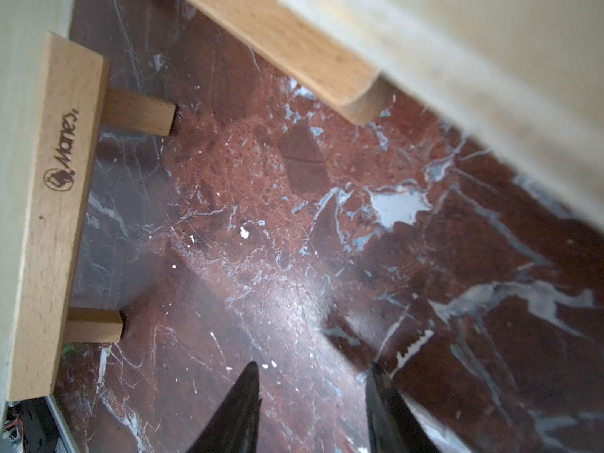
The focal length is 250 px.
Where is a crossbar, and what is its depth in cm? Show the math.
Location: (58, 220)
Edge pixels: (37, 397), (77, 44)
Span in the image = √((77 - 37)² + (397 - 44)²) = 355 px
Actual span ≈ 18.7 cm
Depth = focal length × actual span / span in the image = 250 × 18.7 / 355 = 13.2 cm
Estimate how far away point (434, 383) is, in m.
0.094
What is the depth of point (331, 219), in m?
0.111
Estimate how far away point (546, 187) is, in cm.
7.7
